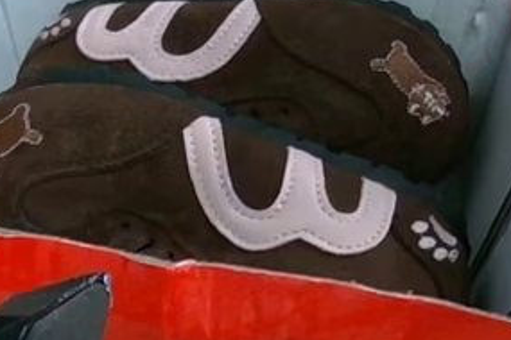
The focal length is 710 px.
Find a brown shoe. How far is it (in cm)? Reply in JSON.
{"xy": [339, 70], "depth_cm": 22.3}
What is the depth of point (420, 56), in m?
0.230
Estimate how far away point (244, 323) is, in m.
0.153
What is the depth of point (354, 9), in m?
0.229
